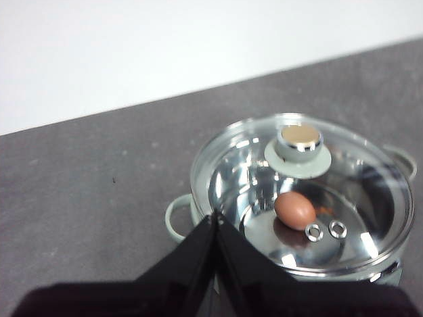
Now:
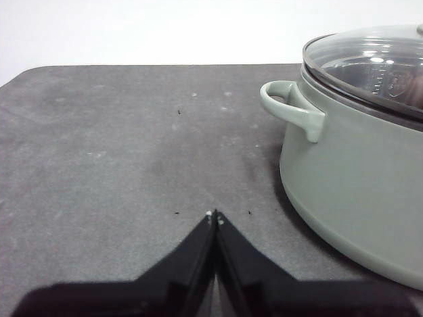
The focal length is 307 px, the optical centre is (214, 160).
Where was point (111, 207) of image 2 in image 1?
hidden
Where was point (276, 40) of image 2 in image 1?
[190, 71]
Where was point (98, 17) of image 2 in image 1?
[13, 88]
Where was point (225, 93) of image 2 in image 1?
[152, 145]
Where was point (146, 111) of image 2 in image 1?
[84, 186]
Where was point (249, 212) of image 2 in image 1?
hidden
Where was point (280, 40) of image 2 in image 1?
[193, 70]
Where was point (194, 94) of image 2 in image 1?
[125, 153]
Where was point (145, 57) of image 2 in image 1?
[71, 112]
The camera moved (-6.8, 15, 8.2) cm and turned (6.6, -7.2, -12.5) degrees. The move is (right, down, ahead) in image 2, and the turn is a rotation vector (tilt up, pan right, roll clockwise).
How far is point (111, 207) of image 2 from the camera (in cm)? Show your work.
Match in image 1: hidden, so can't triangulate
Depth: about 31.1 cm
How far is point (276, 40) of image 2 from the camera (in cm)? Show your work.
Match in image 1: (190, 71)
Lens distortion: small
Corrected for the turn = (190, 71) rotated by (-6.6, 7.2, 12.5) degrees = (244, 109)
Shift in y = 109 - 40 = 69 px
Pixels from centre = 109 - 160 = -51 px
Depth = (focal length * move down - pixels from centre * move ahead) / shift = (307 * 15 - (-51) * 8.2) / 69 = (4605 - (-418.2)) / 69 = 5023.2 / 69 = 72.8 cm
